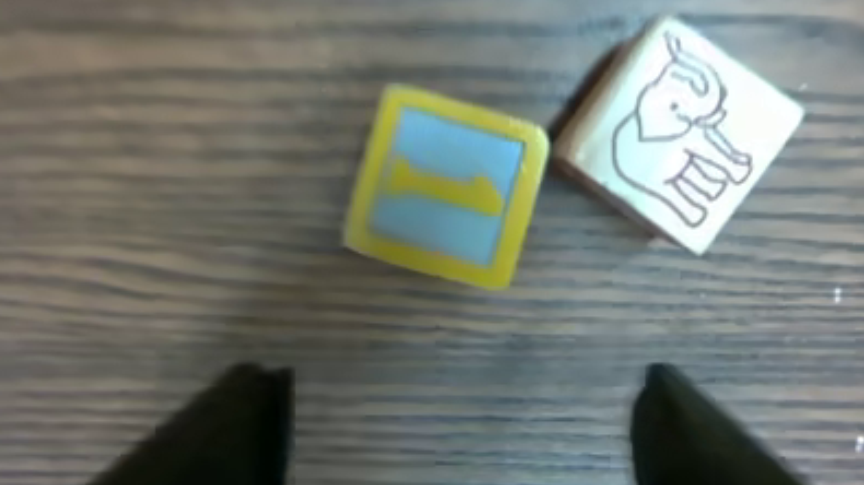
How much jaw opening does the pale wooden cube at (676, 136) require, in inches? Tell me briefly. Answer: In reality, the pale wooden cube at (676, 136) is 1.2 in wide.
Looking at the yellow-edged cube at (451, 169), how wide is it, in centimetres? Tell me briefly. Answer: The yellow-edged cube at (451, 169) is roughly 3.0 cm across.
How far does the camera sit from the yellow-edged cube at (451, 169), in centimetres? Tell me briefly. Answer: The yellow-edged cube at (451, 169) lies at roughly 12.3 cm from the camera.
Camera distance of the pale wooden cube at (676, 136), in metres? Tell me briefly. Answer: The pale wooden cube at (676, 136) is at a depth of 0.119 m.
